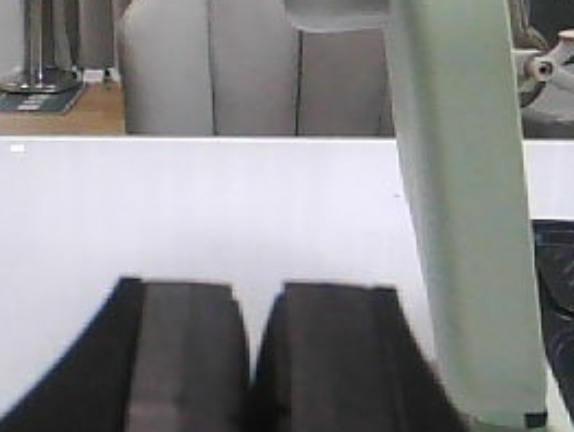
Pixel column 119, row 417 has a depth from the camera of 9.2 cm.
Pixel column 187, row 172 has a depth from the camera of 86.9 cm.
Pixel column 388, row 426 has a depth from the camera of 9.2 cm.
Pixel column 491, row 18 has a depth from the camera of 31.7 cm.
Pixel column 314, row 259 has a depth from the camera of 70.8 cm.
